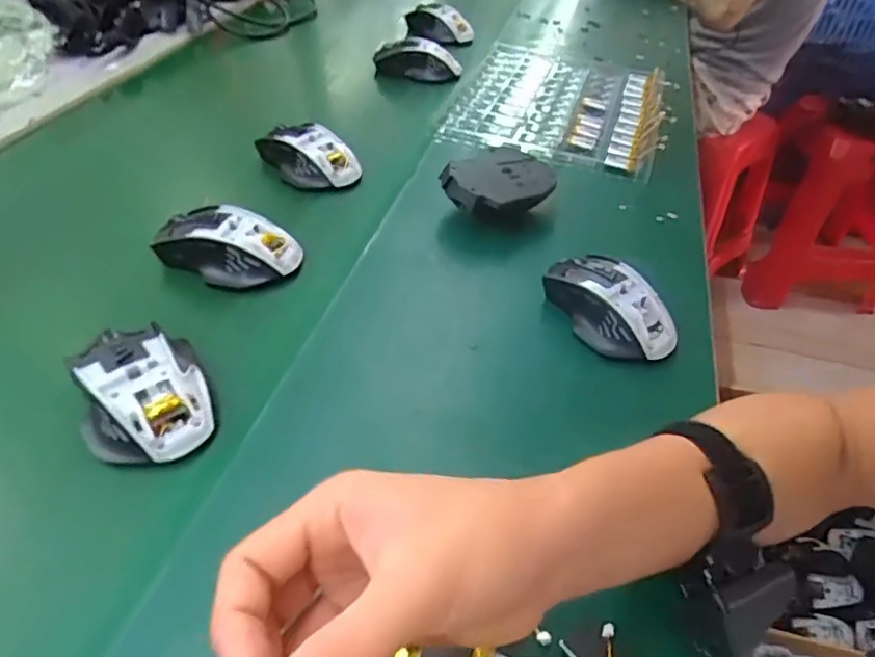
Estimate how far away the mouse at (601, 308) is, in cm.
46.7
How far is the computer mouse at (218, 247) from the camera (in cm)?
48.9
